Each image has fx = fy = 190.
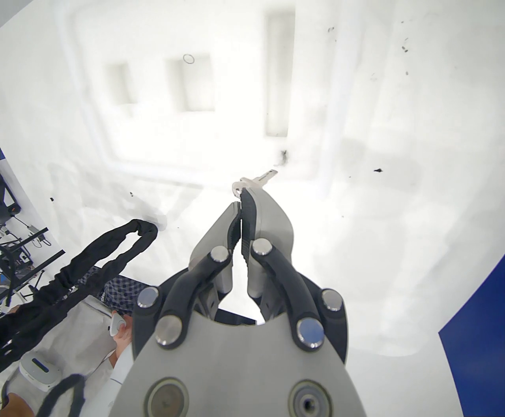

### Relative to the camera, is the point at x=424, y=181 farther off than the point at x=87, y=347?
no

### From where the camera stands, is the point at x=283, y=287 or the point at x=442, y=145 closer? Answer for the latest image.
point at x=283, y=287

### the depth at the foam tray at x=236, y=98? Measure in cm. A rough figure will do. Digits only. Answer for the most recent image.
17

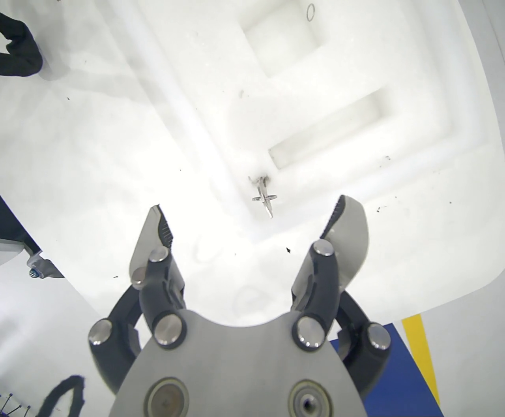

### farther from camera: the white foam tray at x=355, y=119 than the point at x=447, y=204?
no

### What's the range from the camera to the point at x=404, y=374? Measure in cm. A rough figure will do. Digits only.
24

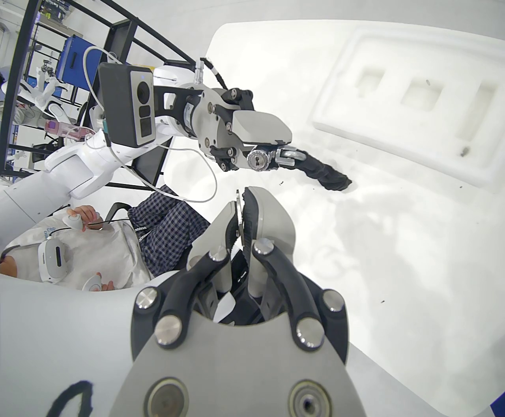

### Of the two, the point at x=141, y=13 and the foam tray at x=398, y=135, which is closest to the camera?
foam tray at x=398, y=135

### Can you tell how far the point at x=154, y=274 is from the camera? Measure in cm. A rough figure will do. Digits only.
82

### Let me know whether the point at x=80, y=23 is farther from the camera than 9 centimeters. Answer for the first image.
yes

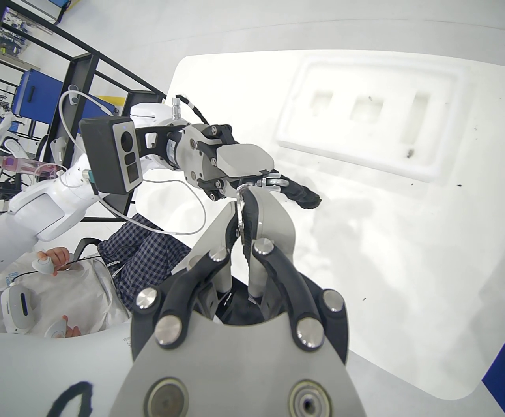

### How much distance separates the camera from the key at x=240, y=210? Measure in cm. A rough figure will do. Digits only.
12

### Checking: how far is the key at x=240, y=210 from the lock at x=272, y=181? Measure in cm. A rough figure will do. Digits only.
7

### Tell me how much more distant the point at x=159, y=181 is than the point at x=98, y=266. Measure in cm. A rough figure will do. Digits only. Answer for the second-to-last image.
41

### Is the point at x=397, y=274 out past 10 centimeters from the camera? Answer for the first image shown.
yes

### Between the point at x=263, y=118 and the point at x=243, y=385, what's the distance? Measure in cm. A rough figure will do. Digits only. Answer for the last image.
52

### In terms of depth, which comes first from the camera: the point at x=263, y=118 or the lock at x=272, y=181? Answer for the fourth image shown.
lock at x=272, y=181

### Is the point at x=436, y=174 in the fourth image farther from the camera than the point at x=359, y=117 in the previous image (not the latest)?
no

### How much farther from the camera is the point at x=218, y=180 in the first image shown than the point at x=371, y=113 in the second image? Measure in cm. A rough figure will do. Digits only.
9

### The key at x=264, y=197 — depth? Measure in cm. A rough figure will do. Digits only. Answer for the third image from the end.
16

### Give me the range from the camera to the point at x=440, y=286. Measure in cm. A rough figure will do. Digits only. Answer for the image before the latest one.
28

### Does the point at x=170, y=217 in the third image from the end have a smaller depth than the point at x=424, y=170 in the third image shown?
yes

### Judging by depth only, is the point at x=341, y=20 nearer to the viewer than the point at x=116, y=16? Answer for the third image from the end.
yes

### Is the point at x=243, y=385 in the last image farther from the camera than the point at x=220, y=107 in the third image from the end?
no

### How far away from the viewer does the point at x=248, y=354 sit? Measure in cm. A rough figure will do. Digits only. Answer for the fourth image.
5

